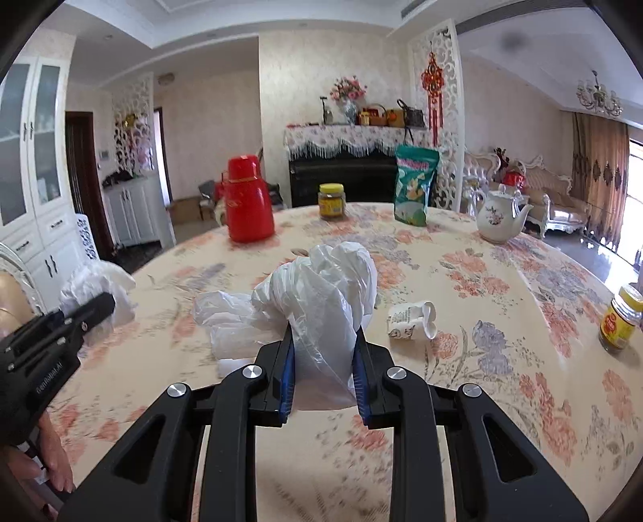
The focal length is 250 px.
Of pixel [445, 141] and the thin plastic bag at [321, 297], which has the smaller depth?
thin plastic bag at [321, 297]
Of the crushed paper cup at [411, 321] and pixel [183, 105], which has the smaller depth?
crushed paper cup at [411, 321]
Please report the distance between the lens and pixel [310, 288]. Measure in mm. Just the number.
100
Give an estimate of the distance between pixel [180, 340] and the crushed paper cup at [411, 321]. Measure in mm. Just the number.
332
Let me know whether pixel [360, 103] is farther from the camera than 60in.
Yes
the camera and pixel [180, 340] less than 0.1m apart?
No
